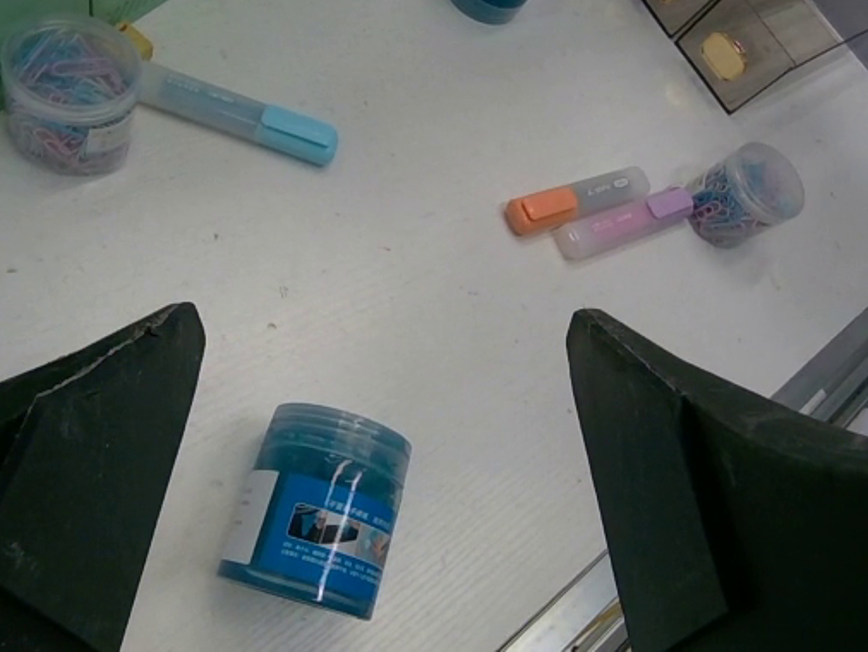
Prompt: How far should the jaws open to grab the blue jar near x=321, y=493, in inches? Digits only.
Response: 2.4

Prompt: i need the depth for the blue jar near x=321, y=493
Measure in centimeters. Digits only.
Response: 25.8

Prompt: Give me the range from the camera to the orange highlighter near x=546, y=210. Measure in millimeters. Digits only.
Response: 419

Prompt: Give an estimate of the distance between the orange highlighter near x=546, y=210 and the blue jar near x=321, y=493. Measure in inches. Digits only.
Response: 9.1

